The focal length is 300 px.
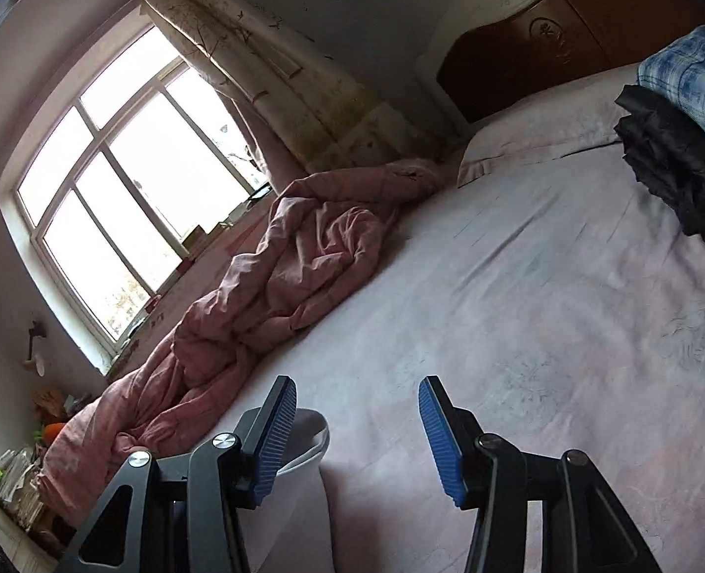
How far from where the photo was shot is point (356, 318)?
519 millimetres

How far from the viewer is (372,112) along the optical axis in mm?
996

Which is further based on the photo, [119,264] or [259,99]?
[119,264]

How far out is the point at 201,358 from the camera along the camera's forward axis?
638 millimetres

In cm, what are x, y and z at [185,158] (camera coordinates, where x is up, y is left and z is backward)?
(63.5, 81.8, -122.7)

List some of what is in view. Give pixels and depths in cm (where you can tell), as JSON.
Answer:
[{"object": "crumpled pink quilt", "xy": [278, 278], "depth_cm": 68.6}, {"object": "pillow", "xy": [530, 129], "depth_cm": 49.8}, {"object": "garment", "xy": [304, 470]}, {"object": "sheet", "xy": [555, 317], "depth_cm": 22.1}]

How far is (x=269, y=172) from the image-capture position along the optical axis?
41.58 inches

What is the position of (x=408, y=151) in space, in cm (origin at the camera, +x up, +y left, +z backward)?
(52.0, -21.1, -106.9)

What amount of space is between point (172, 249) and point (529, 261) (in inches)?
58.44

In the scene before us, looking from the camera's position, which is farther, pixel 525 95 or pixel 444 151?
pixel 444 151

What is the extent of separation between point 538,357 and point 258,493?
0.223 metres

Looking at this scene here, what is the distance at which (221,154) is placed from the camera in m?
1.246

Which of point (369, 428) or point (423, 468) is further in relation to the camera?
point (369, 428)

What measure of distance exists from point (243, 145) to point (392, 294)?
45.83 inches

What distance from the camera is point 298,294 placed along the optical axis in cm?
65.6

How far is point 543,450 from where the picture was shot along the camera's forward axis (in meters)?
0.142

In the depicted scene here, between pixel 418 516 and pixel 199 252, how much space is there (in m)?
1.282

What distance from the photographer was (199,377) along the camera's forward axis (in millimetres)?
633
